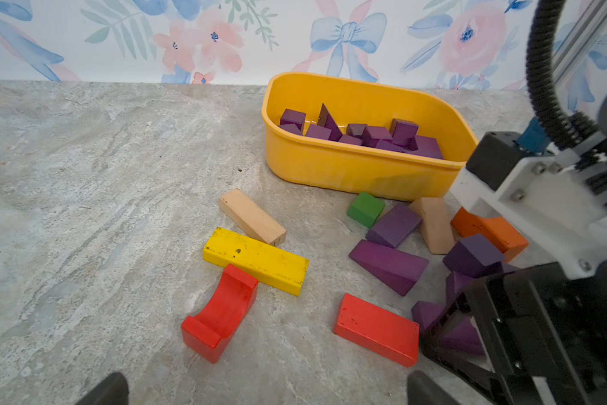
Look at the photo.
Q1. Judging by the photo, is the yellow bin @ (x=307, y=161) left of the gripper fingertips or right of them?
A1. right

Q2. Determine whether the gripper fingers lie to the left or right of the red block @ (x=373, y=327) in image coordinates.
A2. left

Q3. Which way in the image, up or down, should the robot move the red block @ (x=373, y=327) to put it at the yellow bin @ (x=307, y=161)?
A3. up

